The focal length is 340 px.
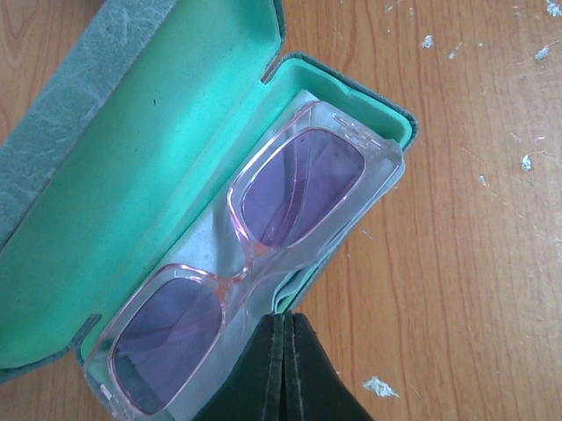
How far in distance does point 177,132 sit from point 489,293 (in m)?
0.139

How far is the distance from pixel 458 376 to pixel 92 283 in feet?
0.494

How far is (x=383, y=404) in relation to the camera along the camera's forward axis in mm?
135

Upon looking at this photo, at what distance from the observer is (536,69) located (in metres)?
0.144

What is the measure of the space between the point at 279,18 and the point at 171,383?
15.1cm

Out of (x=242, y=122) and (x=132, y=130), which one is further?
(x=242, y=122)

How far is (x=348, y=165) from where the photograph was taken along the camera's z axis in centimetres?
13.0

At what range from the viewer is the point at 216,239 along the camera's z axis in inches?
5.72

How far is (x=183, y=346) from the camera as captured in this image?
139 mm

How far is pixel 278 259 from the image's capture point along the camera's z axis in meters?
0.130

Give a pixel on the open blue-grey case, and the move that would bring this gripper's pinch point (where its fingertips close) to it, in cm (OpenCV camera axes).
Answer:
[133,175], offset (-5.7, -4.8, 3.6)

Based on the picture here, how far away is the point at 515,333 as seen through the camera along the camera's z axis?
0.430 feet

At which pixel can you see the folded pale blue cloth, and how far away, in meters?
(204, 246), 0.146 meters

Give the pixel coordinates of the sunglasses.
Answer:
(299, 188)

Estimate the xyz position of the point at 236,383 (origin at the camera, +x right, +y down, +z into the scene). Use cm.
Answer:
(-0.7, 3.0, 6.0)

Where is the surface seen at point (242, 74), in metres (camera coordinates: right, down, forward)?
(-0.015, -0.057, 0.142)

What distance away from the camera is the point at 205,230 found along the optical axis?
0.147 m

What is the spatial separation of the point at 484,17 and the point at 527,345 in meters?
0.139

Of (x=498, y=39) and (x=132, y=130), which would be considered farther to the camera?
(x=498, y=39)
